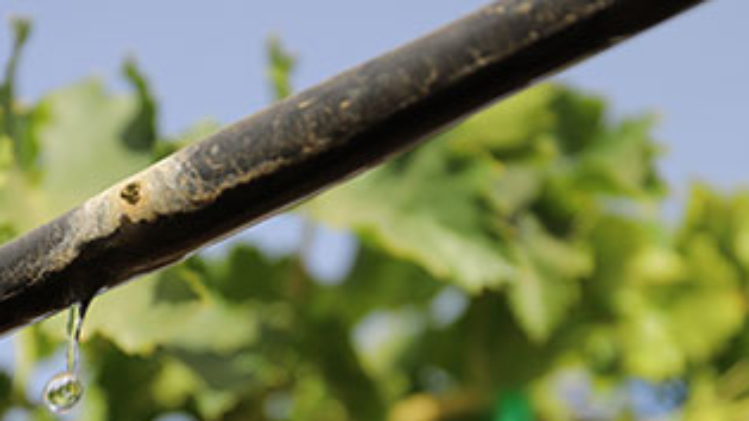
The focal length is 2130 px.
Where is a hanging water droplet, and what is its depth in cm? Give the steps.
Location: (67, 379)
Opposite edges: (60, 412), (82, 305)
Size in pixels = sqrt((82 - 60)**2 + (412 - 305)**2) = 109 px
True size ~ 2.2 cm
Distance = focal length * true size / size in pixels = 2130 * 2.2 / 109 = 43.0 cm
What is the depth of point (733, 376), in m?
0.710
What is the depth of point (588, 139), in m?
0.651
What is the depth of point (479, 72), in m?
0.356
